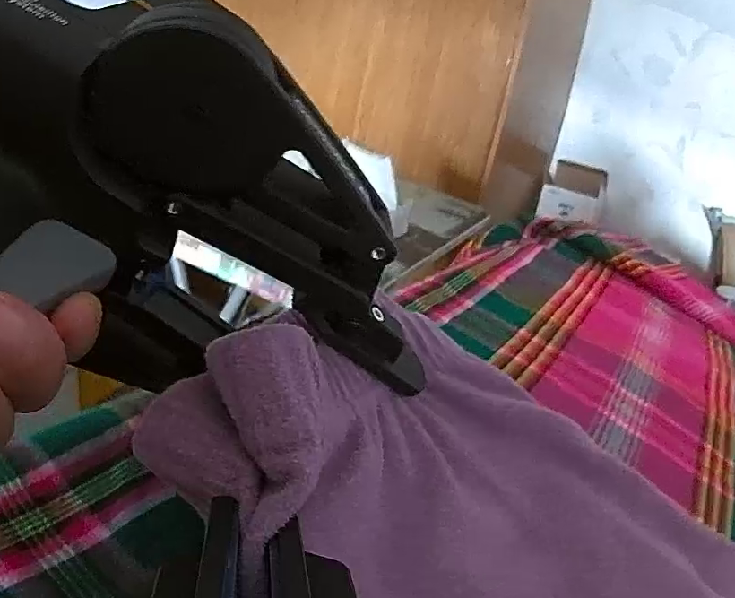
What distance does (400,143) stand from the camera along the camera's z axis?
112.4 cm

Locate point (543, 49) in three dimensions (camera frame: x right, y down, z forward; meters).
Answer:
(0.399, -0.541, 1.076)

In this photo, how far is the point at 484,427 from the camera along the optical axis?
202mm

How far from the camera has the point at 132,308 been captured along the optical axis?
16.3cm

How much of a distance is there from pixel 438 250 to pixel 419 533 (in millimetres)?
672

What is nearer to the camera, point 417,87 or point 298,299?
point 298,299

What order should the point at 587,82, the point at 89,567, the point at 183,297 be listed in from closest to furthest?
the point at 89,567 → the point at 183,297 → the point at 587,82

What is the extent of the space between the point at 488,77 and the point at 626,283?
0.630 metres

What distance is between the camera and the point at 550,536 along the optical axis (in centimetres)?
17.0

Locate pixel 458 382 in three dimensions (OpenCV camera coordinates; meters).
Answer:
(0.036, 0.031, 0.211)

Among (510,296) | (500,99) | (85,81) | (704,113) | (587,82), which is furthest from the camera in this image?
(587,82)

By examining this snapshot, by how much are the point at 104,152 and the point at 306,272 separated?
63 millimetres

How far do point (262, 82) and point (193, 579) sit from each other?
9.8 centimetres

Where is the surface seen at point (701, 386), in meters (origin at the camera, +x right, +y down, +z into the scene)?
(0.256, 0.055, 0.360)

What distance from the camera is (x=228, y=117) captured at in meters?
0.114

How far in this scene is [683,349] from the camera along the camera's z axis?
1.347 ft

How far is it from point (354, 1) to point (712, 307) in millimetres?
918

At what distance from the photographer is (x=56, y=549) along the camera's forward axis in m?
0.144

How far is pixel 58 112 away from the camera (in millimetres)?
97

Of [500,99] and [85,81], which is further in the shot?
[500,99]

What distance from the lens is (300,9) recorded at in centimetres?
112.8

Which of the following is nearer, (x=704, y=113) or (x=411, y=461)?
(x=411, y=461)

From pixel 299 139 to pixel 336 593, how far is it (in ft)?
0.311
